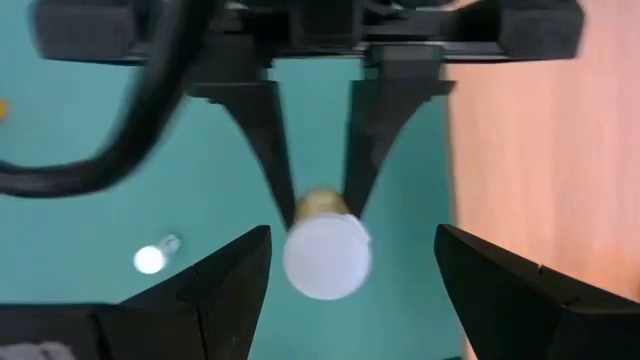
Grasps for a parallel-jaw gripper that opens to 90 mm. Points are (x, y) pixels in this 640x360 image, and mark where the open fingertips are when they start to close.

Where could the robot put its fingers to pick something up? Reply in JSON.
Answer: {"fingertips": [[145, 233], [177, 268]]}

